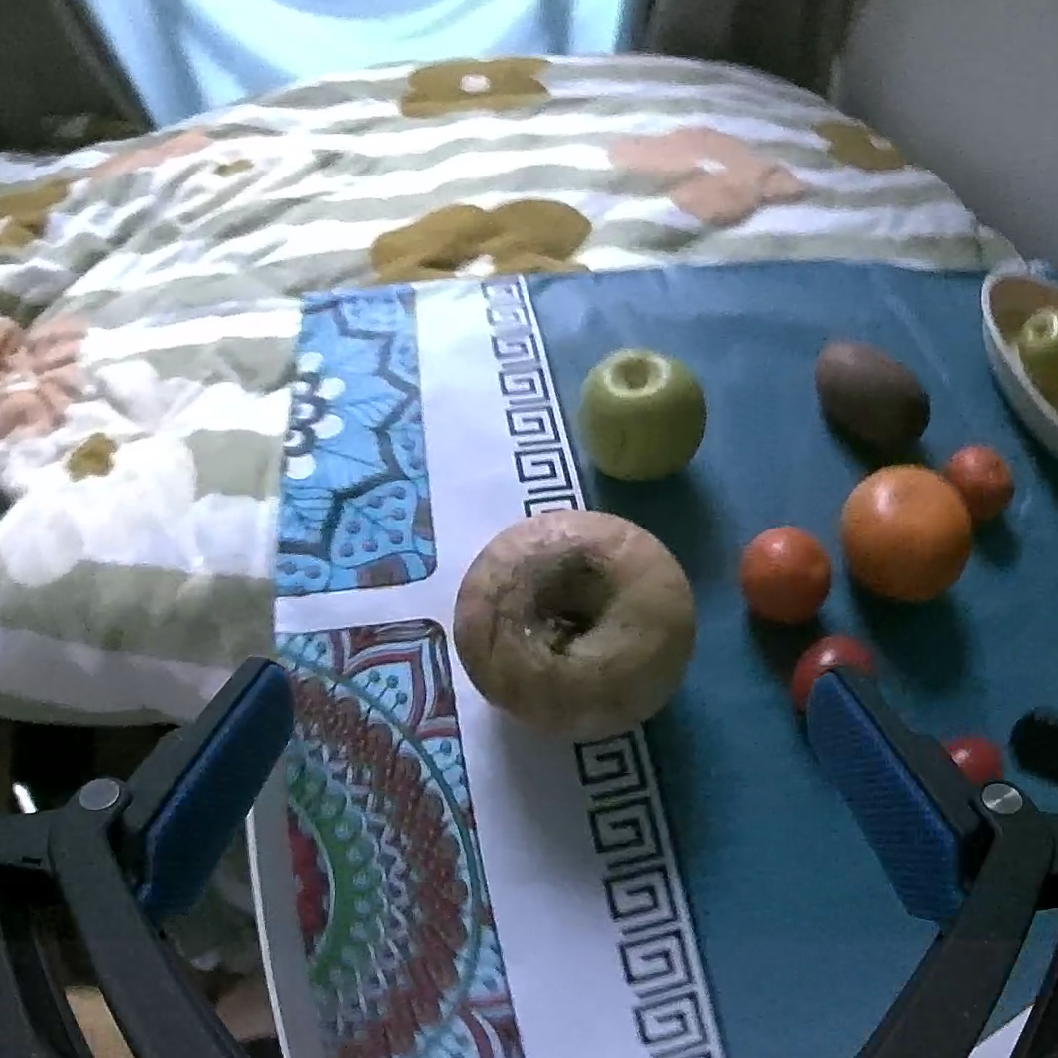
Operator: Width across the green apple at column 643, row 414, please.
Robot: ~2.0 inches
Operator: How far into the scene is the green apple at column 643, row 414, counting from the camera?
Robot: ~8.9 inches
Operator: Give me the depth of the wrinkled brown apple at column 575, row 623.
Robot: ~6.6 inches
